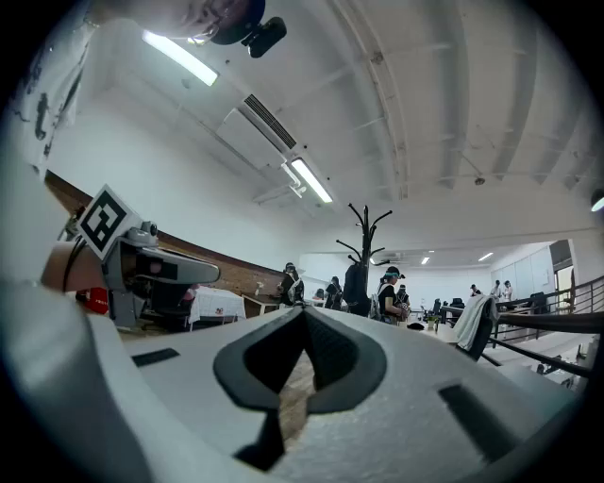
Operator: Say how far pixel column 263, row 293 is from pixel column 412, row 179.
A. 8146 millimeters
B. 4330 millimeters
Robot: B.
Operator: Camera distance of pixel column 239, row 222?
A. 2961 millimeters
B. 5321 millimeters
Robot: A.
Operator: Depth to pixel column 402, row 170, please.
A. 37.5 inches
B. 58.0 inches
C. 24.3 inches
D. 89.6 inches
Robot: D.
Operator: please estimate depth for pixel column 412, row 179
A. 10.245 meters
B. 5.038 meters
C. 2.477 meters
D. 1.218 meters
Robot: C.
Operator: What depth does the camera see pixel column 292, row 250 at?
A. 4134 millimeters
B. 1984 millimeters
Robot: A.
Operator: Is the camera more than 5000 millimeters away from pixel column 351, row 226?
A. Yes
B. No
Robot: B.
